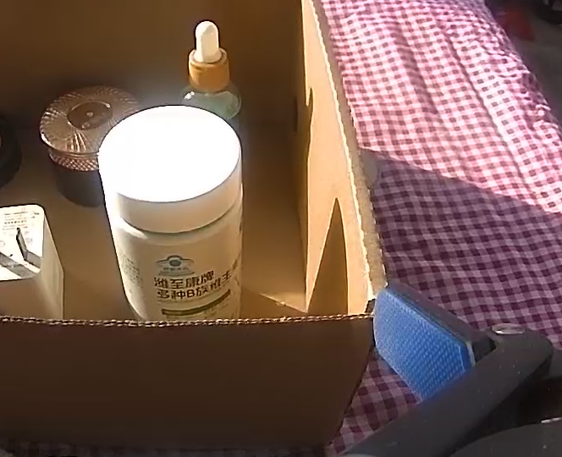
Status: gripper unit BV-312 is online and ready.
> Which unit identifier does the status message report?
BV-312
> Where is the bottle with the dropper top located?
It is inside the cardboard box, behind the white bottle.
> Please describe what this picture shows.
An open cardboard box holds a white bottle with Chinese text, a dropper bottle, a patterned lidded container and other items, with a checked cloth and a blue-padded gripper beside it.
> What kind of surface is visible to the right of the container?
The surface is covered with a checked cloth, partly in sunlight and partly in shadow.
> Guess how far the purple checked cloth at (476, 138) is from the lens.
Roughly 37.9 cm.
